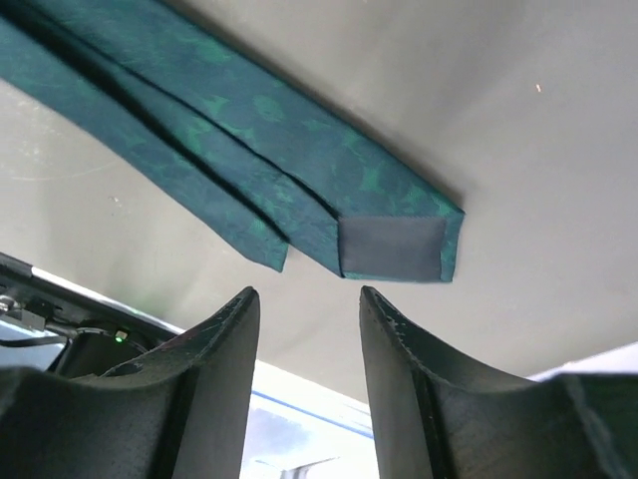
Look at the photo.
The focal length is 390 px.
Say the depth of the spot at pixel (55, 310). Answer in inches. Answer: 12.3 in
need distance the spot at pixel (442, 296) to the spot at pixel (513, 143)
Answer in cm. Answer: 10.5 cm
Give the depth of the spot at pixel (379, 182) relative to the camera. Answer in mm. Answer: 166 mm
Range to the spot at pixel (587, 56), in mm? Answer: 123 mm
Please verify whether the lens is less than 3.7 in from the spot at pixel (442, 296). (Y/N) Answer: N
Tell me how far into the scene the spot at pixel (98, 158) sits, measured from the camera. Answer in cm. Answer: 19.1 cm
